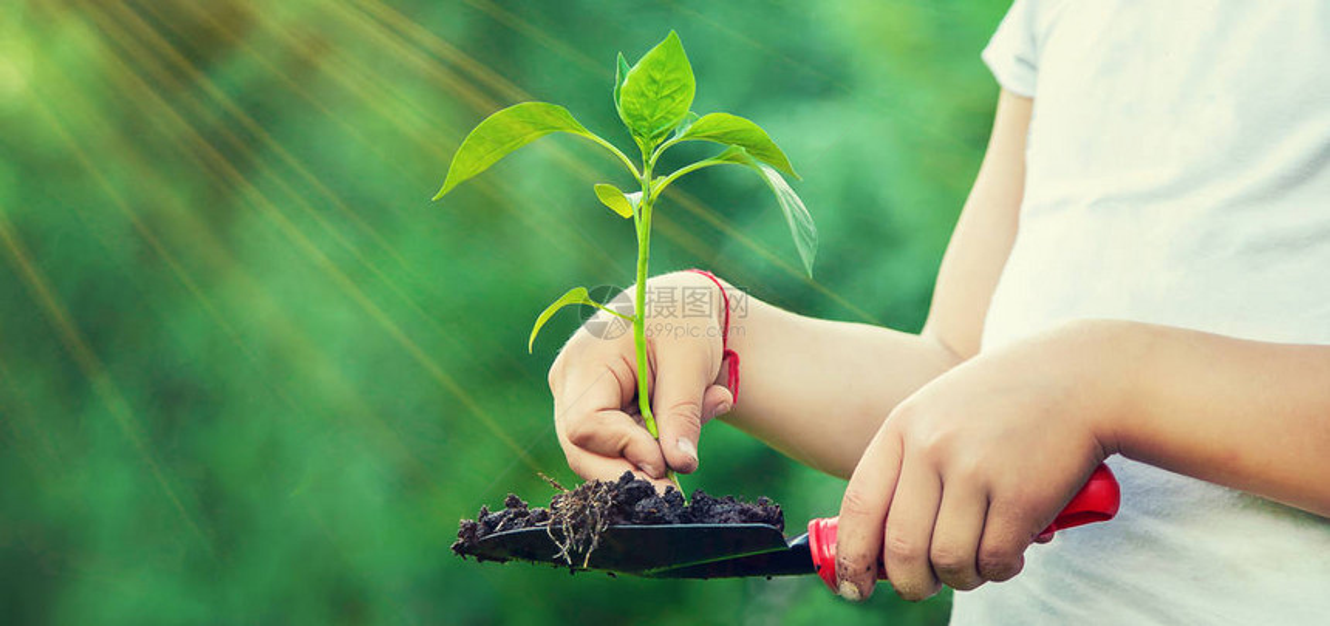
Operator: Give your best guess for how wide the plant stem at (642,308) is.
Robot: 6 mm.
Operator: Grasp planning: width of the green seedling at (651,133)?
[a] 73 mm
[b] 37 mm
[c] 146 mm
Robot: c
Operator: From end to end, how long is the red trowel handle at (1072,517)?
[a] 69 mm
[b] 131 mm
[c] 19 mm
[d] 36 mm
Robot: b
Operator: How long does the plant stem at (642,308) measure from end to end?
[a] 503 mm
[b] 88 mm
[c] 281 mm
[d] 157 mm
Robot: d
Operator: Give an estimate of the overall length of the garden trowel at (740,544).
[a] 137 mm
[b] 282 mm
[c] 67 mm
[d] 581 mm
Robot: b
